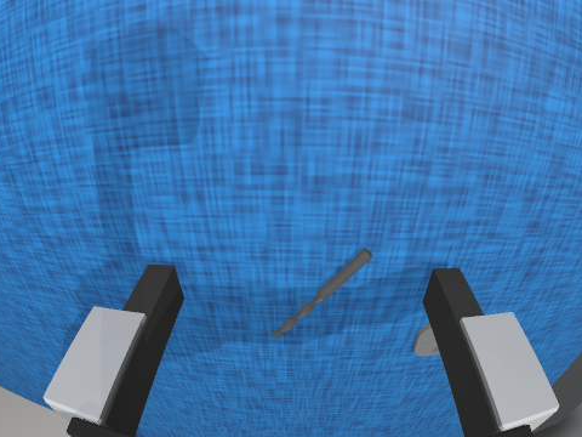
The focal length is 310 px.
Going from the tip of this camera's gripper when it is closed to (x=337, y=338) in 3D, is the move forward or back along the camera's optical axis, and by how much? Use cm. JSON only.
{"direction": "forward", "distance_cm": 2.2}

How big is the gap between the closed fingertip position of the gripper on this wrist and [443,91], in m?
0.086

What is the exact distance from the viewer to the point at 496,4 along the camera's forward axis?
0.222ft

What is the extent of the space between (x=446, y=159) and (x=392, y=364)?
0.118m

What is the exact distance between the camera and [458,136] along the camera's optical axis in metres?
0.092

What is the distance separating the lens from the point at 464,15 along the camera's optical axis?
7.1 cm

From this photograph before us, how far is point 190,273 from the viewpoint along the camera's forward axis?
0.406 ft

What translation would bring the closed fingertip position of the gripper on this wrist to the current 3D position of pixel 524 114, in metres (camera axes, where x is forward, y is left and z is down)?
(-0.035, -0.077, -0.063)

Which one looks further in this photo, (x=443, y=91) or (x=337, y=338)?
(x=337, y=338)

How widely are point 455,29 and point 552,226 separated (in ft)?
0.322

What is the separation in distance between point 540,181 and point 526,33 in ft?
0.191

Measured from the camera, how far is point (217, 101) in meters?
0.089

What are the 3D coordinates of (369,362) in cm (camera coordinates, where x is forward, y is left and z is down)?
(15.4, -4.2, 7.8)

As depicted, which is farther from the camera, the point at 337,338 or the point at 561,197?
the point at 337,338

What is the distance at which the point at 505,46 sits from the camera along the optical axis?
74 millimetres

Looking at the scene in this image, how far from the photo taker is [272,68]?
3.29 inches

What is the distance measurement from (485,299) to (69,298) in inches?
8.49

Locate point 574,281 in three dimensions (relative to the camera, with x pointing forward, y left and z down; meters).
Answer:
(0.126, -0.163, 0.036)

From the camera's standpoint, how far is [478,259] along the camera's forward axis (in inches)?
4.62

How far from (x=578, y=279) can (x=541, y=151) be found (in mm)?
101

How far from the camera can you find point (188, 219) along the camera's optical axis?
0.110m

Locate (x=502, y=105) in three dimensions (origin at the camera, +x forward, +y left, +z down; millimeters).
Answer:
(85, -71, -38)

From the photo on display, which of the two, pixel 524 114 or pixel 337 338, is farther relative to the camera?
pixel 337 338

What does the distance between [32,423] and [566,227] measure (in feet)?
3.018
